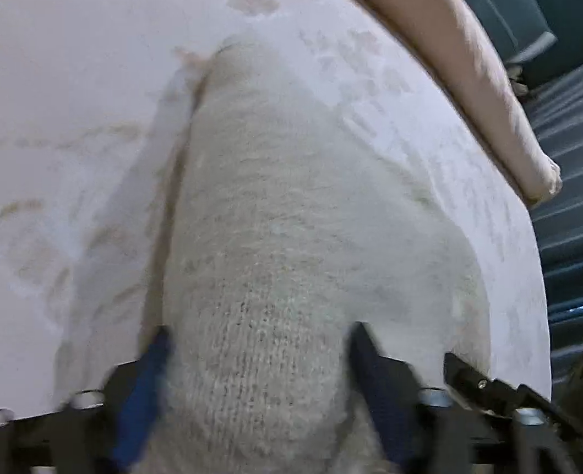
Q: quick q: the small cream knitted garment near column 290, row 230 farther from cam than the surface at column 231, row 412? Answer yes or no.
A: Yes.
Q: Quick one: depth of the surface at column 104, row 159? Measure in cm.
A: It's 13.7cm away.
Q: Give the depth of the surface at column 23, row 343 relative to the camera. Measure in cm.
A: I'd say 9.1cm.
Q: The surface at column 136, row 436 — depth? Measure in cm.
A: 6.9cm.
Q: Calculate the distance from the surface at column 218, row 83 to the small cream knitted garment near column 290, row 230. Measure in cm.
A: About 10.3cm, straight-line.
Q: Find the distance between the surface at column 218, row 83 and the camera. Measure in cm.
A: 17.2cm.
